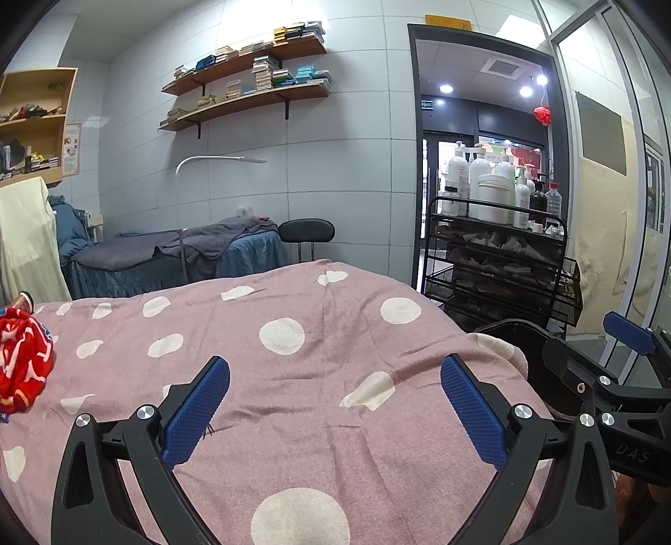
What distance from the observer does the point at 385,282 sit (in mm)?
514

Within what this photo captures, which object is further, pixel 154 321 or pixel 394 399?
pixel 154 321

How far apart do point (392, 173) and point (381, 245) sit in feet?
1.360

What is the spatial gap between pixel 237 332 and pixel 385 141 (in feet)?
4.201

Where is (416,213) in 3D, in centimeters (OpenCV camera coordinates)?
(44.0, -32.3, 136.8)

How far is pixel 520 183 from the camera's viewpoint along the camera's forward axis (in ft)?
2.152

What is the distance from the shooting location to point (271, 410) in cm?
22.5

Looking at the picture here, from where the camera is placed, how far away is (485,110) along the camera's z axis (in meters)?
3.386

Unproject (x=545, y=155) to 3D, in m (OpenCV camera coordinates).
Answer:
(3.853, -2.210, 3.330)

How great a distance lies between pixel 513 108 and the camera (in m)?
3.176

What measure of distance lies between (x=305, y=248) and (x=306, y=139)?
2.088 feet

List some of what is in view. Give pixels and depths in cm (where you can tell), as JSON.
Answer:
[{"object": "red patterned cloth", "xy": [18, 359]}, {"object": "small dark tuft", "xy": [208, 430]}, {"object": "pink polka-dot bed cover", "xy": [335, 338], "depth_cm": 39.3}, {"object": "bin", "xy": [506, 325], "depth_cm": 47.9}]

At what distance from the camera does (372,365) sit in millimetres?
340

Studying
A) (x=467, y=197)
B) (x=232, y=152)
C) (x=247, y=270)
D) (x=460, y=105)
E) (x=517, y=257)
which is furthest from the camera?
(x=460, y=105)

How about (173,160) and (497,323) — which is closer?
(497,323)

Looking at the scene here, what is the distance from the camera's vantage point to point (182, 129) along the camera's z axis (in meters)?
1.490

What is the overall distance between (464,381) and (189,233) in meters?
1.218

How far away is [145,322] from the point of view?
422 millimetres
